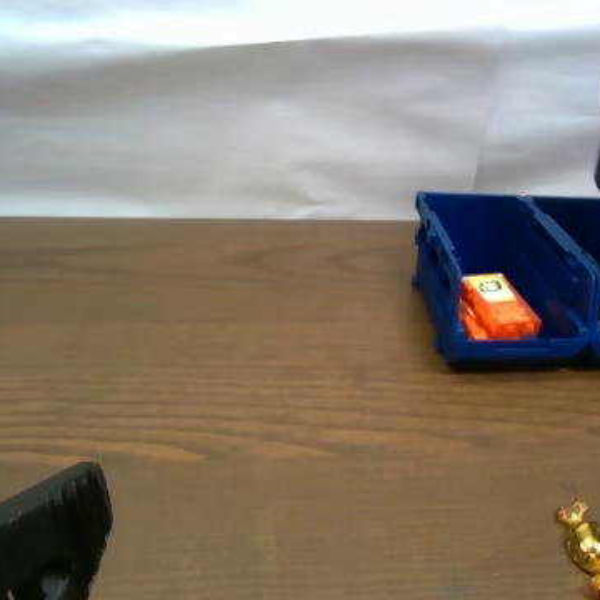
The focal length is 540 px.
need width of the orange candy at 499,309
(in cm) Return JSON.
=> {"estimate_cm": 4.9}
